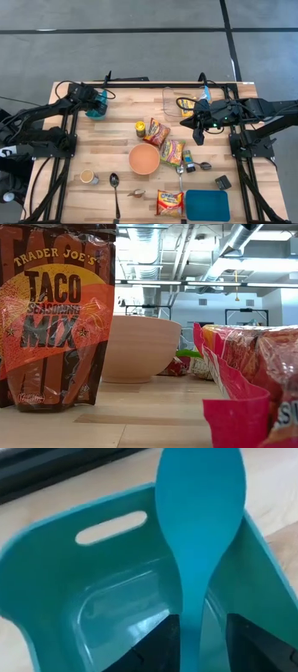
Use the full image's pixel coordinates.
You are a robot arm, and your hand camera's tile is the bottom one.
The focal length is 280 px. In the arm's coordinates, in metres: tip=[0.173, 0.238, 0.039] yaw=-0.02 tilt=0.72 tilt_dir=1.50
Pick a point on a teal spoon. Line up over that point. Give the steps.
Teal spoon: pixel (199, 500)
Where the gripper would land: (206, 628)
Error right in the picture ≈ -0.004 m
Error up in the picture ≈ 0.047 m
Picture right, in the arm's axes = (cos(yaw), sin(yaw)) = (cos(-0.02), sin(-0.02)) = (1.000, -0.020)
Picture up, in the arm's axes = (-sin(yaw), cos(yaw)) = (0.020, 1.000)
Move = error right × picture right + error up × picture up = -0.004 × (1.000, -0.020) + 0.047 × (0.020, 1.000) = (-0.003, 0.047) m
Target = tip + move = (0.173, 0.238) + (-0.003, 0.047) = (0.170, 0.285) m
Length of the move = √((-0.003)² + 0.047²) = 0.047 m
Lined up already (within 0.02 m)? 0.047 ≥ 0.02, so no
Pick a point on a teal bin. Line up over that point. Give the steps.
Teal bin: pixel (35, 584)
Where the gripper would land: (206, 628)
Error right in the picture ≈ -0.072 m
Error up in the picture ≈ 0.018 m
Picture right, in the arm's axes = (cos(yaw), sin(yaw)) = (cos(-0.02), sin(-0.02)) = (1.000, -0.020)
Picture up, in the arm's axes = (-sin(yaw), cos(yaw)) = (0.020, 1.000)
Move = error right × picture right + error up × picture up = -0.072 × (1.000, -0.020) + 0.018 × (0.020, 1.000) = (-0.072, 0.019) m
Target = tip + move = (0.173, 0.238) + (-0.072, 0.019) = (0.101, 0.257) m
Length of the move = √((-0.072)² + 0.019²) = 0.074 m
Lined up already (within 0.02 m)? 0.074 ≥ 0.02, so no
